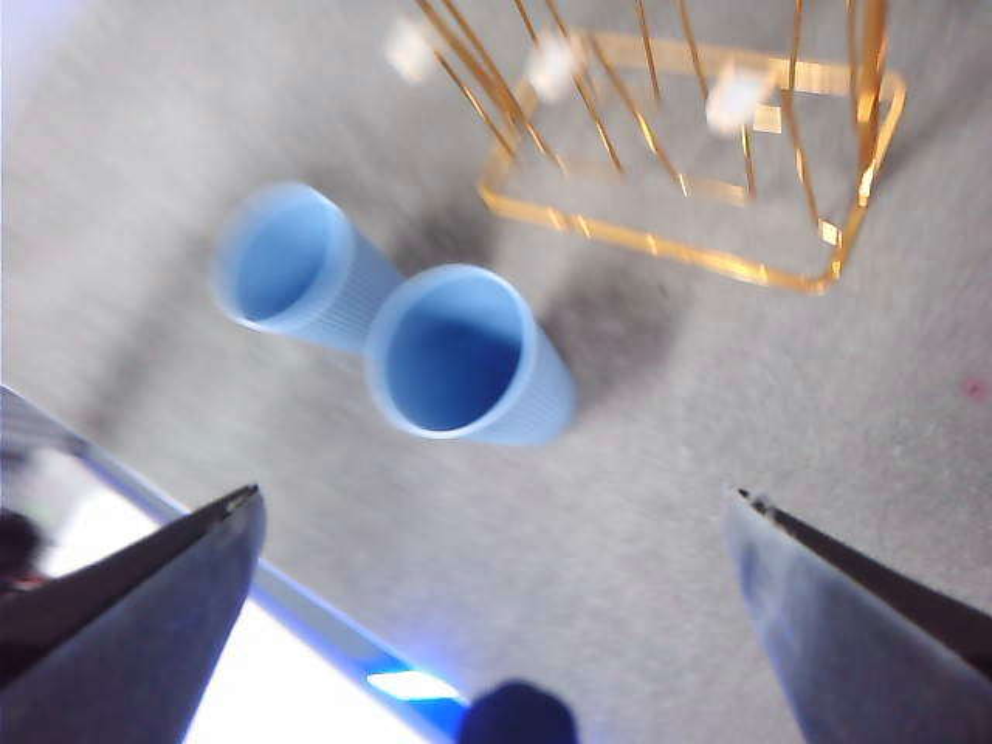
**For alignment with the blue cup at <459, 357>, is a left correction of the hand required?**
Yes

**How far in front of the tool tip does the blue cup at <459, 357> sit along the tool axis, ignoring sideways offset (inches)? Number only.**
9.7

